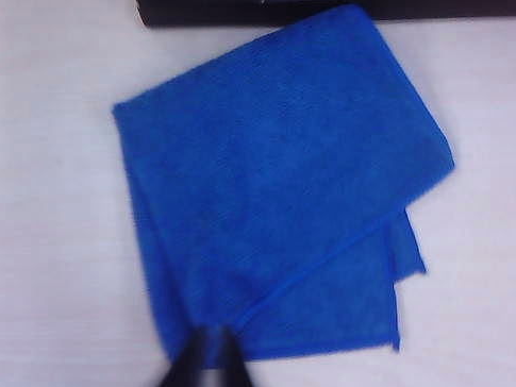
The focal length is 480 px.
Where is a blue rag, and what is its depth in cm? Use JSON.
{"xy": [279, 192], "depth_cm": 28.2}
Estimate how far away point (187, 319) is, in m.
0.27
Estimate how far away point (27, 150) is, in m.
0.30
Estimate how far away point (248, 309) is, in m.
0.27
